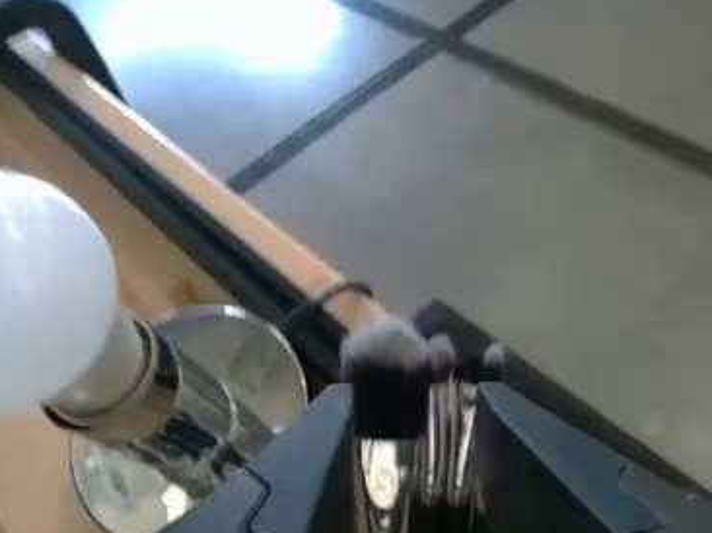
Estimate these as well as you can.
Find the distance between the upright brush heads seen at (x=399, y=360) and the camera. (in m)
0.125 metres
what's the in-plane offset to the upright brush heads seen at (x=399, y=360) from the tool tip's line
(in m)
left: 0.004 metres, up: 0.002 metres
